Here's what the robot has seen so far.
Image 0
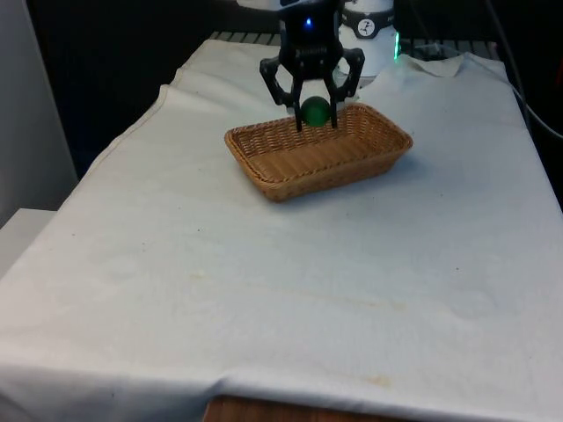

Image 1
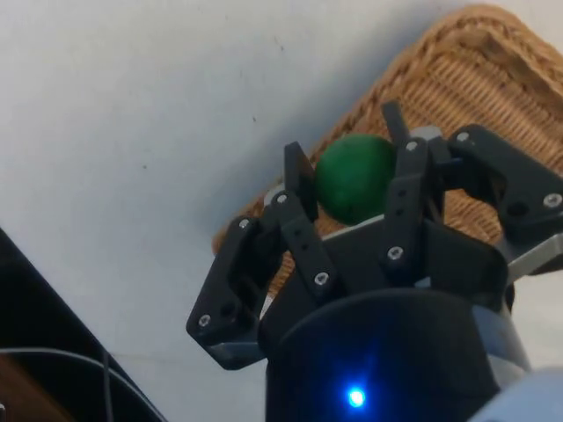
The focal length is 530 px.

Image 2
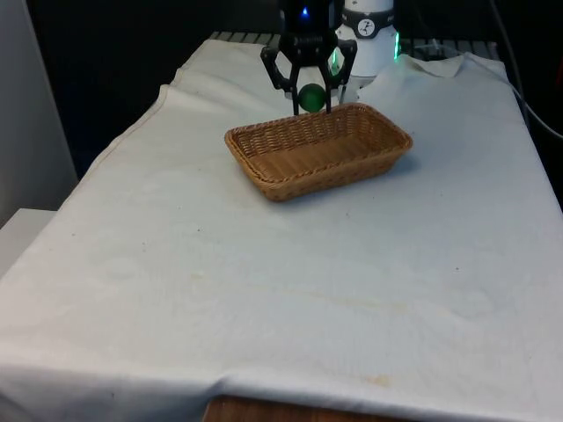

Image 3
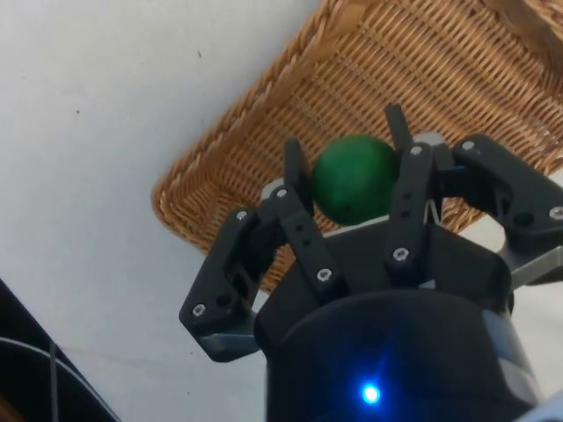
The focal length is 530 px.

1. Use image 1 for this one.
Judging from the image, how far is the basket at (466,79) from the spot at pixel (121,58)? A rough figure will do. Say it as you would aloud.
ten inches
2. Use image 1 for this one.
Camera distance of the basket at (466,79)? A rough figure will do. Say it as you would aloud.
fifteen inches
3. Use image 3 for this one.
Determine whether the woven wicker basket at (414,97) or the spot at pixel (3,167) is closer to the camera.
the woven wicker basket at (414,97)
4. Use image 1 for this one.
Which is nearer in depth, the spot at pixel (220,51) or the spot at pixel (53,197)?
the spot at pixel (220,51)
